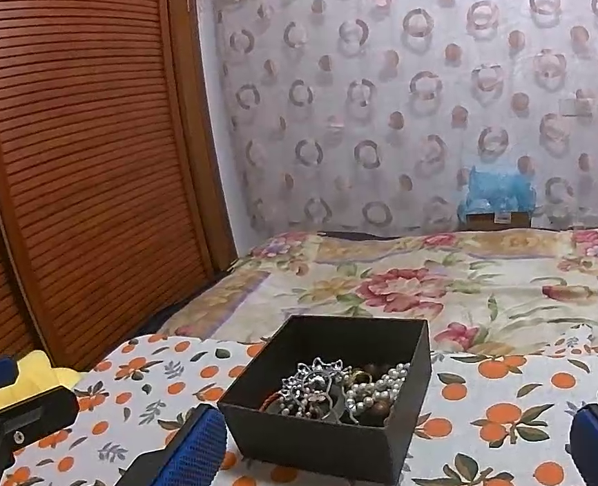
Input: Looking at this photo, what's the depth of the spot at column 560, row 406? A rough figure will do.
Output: Approx. 26 cm
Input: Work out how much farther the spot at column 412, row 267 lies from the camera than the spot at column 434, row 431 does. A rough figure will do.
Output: Approx. 100 cm
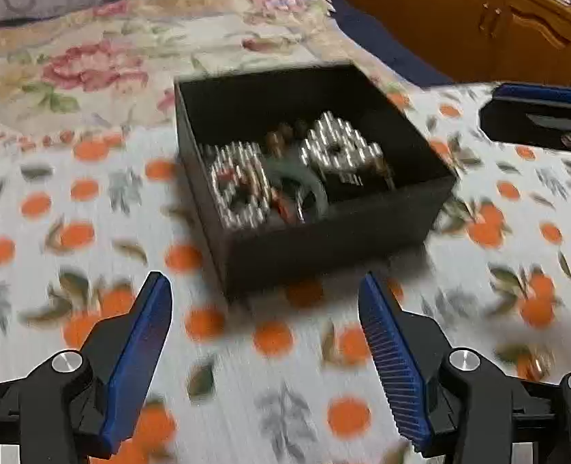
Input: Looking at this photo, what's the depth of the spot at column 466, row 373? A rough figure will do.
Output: Approx. 8 cm
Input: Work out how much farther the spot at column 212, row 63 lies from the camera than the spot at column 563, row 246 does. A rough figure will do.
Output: Approx. 66 cm
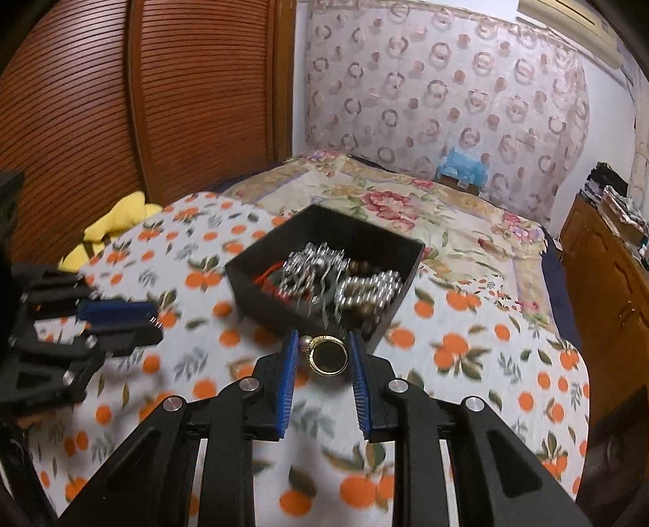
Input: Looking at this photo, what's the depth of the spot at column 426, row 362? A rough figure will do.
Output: Approx. 19 cm
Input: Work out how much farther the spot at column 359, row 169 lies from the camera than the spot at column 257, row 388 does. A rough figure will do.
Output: Approx. 121 cm
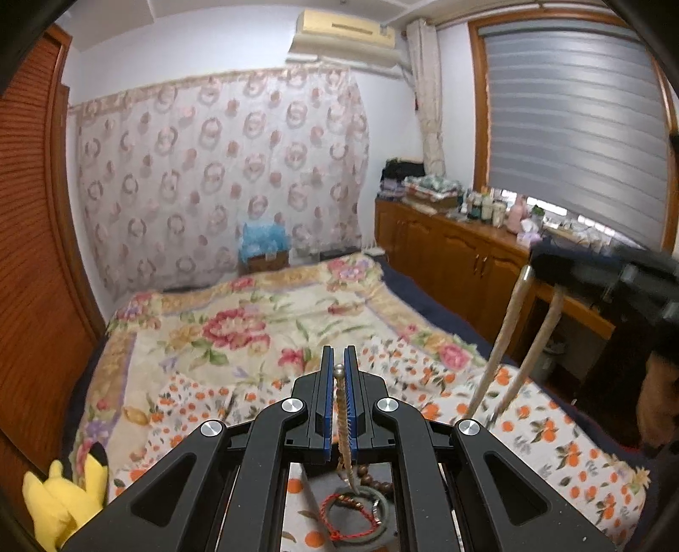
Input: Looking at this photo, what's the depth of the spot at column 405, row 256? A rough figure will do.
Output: Approx. 199 cm
